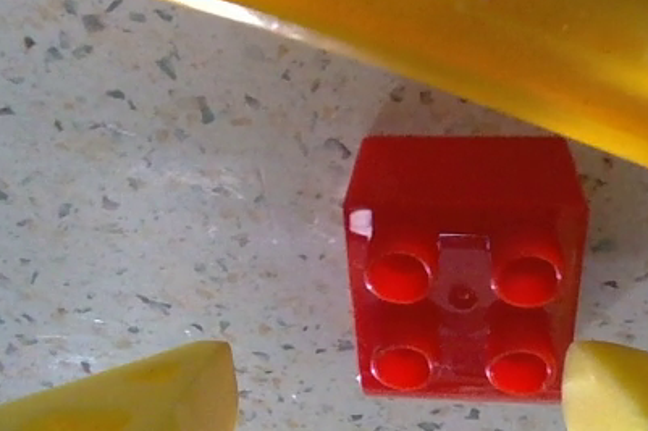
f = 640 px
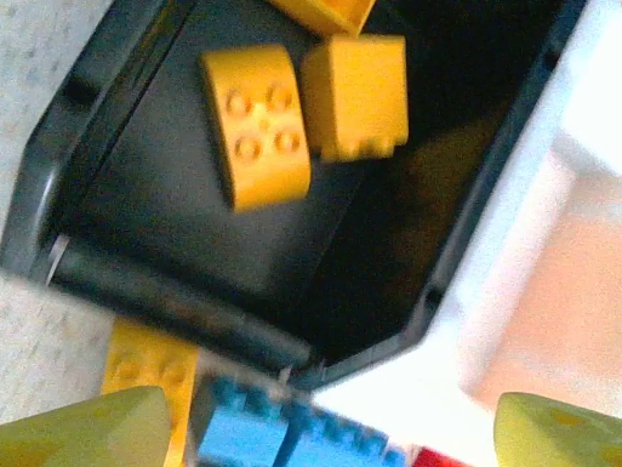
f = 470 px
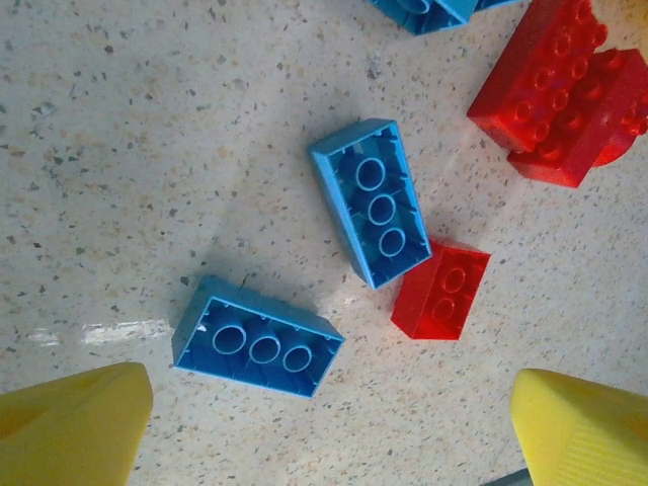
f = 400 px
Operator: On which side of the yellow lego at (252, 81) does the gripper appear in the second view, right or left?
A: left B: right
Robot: B
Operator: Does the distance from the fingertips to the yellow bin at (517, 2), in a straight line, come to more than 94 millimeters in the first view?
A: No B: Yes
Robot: A
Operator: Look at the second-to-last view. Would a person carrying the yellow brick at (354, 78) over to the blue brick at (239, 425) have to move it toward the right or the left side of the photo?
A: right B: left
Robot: B
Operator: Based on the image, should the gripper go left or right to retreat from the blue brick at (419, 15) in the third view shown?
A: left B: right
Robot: A
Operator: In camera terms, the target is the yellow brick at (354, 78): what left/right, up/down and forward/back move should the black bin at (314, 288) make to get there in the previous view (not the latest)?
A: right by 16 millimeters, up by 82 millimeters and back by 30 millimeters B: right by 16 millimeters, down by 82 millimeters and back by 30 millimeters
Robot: A
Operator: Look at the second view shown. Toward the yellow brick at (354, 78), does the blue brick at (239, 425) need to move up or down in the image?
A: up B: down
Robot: A
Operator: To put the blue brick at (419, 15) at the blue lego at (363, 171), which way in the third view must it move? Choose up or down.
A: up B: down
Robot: B
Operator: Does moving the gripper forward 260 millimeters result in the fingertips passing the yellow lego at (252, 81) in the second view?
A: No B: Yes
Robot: B
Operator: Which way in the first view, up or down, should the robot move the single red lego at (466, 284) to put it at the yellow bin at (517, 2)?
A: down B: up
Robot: B
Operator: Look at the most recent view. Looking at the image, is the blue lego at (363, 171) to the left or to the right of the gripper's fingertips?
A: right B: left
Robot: A
